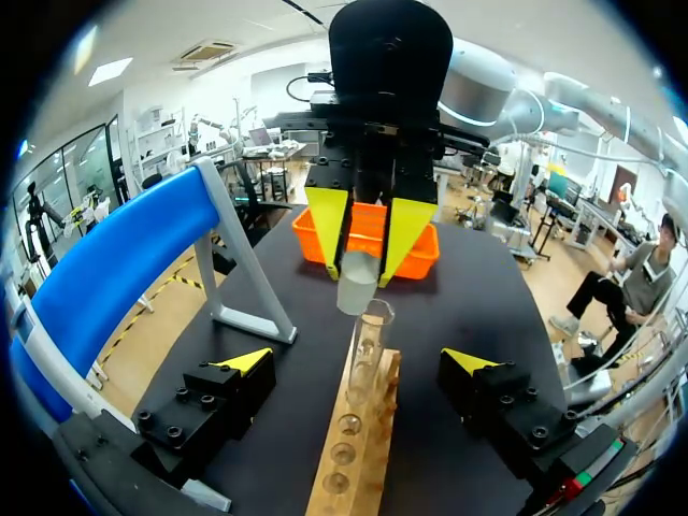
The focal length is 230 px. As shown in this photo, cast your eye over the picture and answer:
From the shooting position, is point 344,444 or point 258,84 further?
point 258,84

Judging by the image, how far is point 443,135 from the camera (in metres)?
0.117

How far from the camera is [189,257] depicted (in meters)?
1.749

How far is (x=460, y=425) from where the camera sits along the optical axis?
0.228 metres

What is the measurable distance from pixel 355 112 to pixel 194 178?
168 mm

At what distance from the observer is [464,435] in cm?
21.4

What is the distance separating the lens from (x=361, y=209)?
52.6cm

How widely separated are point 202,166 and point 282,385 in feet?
0.939

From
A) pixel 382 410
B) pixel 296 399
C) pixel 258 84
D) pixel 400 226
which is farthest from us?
pixel 258 84

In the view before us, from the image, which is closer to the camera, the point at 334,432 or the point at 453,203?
the point at 334,432

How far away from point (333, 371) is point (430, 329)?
0.174 m

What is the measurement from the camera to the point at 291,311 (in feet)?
1.252

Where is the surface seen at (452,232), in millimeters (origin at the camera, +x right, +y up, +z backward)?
(288, 108, -629)

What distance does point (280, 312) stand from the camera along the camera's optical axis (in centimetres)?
30.4

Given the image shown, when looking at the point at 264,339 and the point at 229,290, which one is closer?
the point at 264,339

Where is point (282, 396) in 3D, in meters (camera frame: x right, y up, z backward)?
(-0.097, -0.170, -0.261)

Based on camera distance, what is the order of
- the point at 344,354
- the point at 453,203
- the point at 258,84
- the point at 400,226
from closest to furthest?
the point at 400,226 < the point at 344,354 < the point at 453,203 < the point at 258,84

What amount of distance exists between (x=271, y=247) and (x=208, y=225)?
34.3 centimetres

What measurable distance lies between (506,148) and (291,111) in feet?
13.676

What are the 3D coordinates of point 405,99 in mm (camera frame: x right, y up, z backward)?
(31, 103, -108)

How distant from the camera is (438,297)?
0.420 m

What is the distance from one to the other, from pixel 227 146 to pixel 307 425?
3436mm

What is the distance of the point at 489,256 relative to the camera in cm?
54.3
